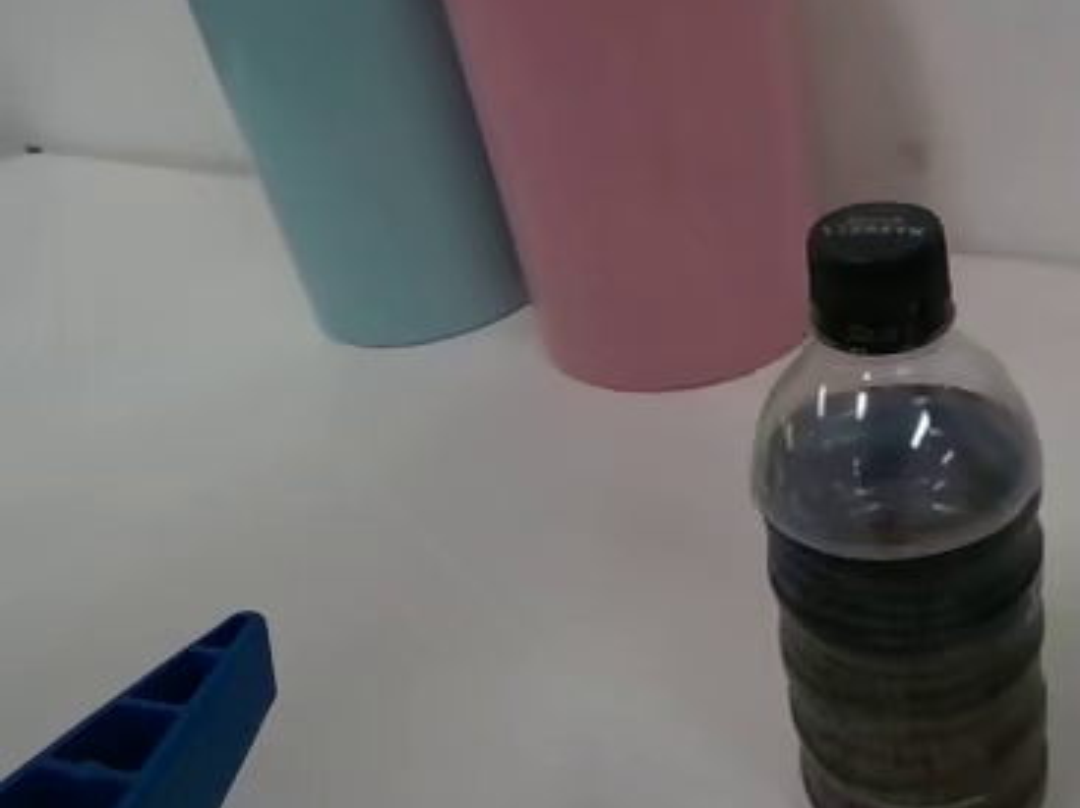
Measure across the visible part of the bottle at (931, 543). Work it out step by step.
Real size ≈ 6.5 cm
Edges: (769, 546), (1044, 541)
Size in pixels = √((1044 - 769)² + (546 - 541)²) = 275 px
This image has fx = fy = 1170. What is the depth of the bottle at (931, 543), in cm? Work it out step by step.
Depth = focal length × real size / size in pixels = 1170 × 6.5 / 275 = 27.7 cm
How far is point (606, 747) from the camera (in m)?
0.37
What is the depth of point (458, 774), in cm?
36.8
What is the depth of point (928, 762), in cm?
28.5
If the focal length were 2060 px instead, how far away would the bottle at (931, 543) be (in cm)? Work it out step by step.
Depth = focal length × real size / size in pixels = 2060 × 6.5 / 275 = 48.7 cm
